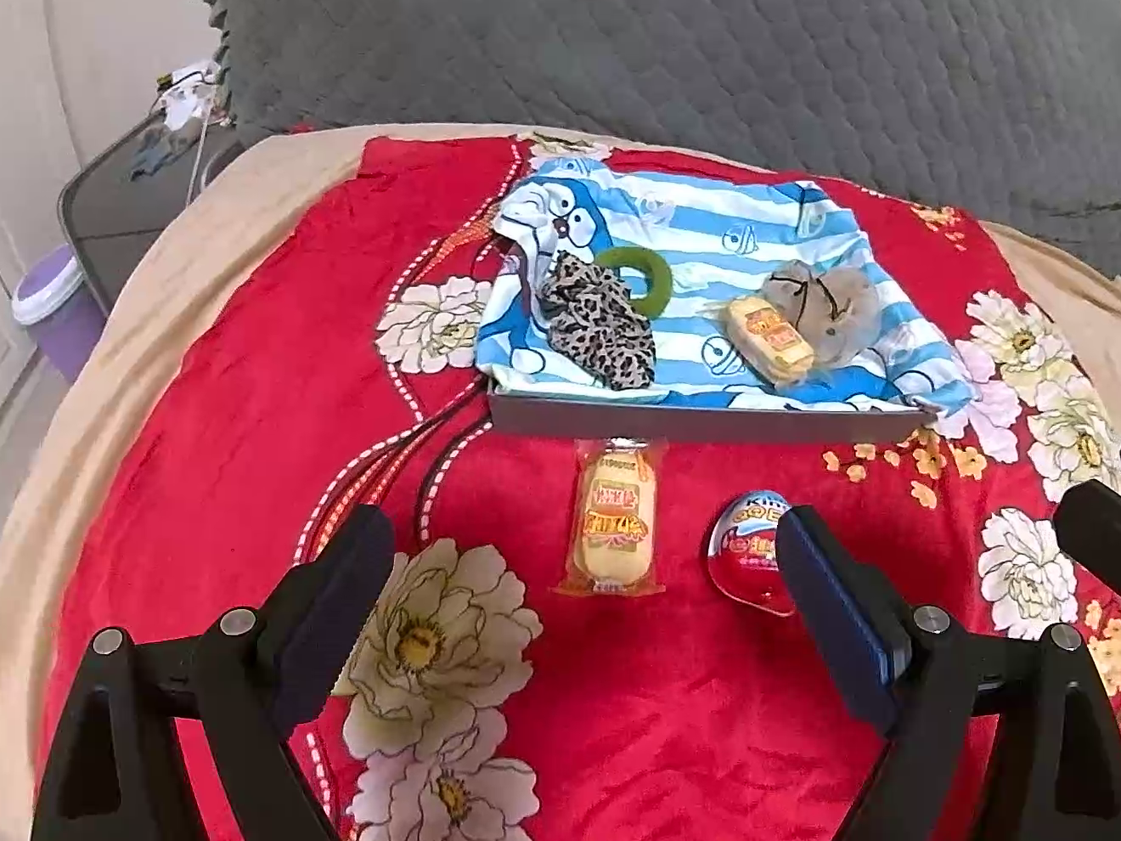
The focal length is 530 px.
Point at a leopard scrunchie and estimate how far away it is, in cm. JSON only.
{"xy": [599, 328], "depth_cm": 33.8}
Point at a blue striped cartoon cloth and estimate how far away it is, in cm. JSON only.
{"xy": [709, 226], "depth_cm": 46.4}
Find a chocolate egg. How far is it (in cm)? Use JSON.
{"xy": [747, 550], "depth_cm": 24.8}
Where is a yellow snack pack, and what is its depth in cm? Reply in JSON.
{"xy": [768, 341], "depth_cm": 35.4}
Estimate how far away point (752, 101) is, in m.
0.62
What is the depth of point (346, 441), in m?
0.29
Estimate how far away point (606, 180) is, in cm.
45.4
